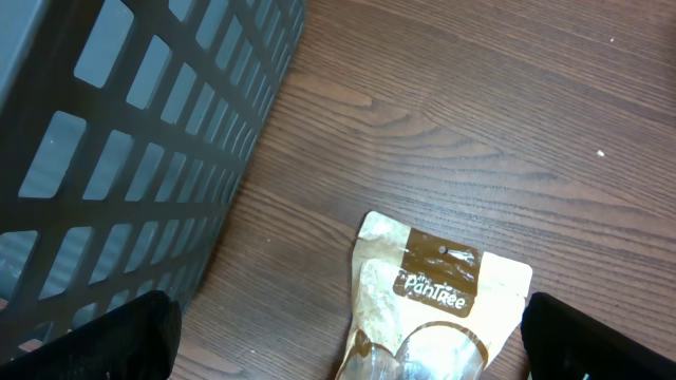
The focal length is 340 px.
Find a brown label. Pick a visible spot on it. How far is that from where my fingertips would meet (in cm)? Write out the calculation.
Where the fingertips would meet: at (335, 312), depth: about 9.5 cm
Brown label: at (437, 279), depth: about 30.2 cm
Ahead = object depth - fingertip depth = 30.2 - 9.5 = 20.7 cm
Right of the fingertips: about 8.8 cm
Down from the fingertips: about 4.4 cm
Straight-line distance = sqrt(ahead^2 + right^2 + down^2) = sqrt(20.7^2 + 8.8^2 + 4.4^2) = 22.9 cm
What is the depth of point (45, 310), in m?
0.124
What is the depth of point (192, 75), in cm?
16.0
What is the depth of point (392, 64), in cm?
33.5
